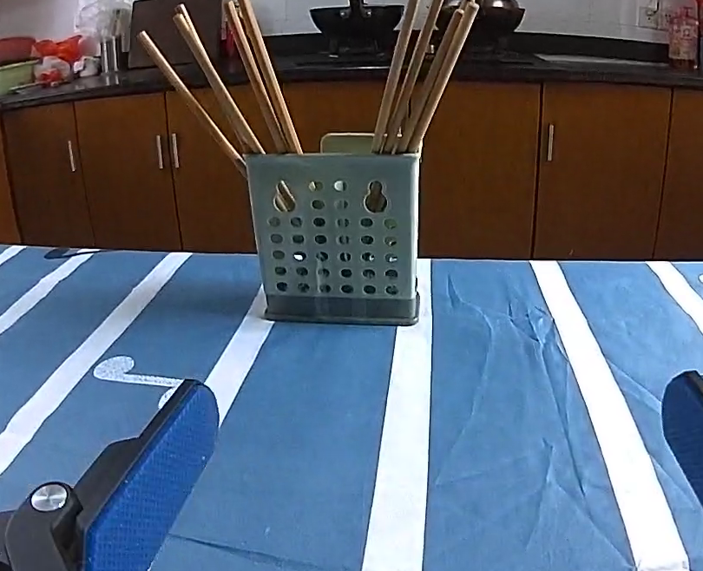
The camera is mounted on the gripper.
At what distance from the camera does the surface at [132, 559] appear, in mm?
Around 79 mm.
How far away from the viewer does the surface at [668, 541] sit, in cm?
That's 21.9 cm.
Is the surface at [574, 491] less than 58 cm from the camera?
yes
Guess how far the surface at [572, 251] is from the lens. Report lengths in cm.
That's 159.6 cm.
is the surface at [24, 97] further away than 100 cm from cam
yes
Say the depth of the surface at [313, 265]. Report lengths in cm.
I'd say 43.2 cm.
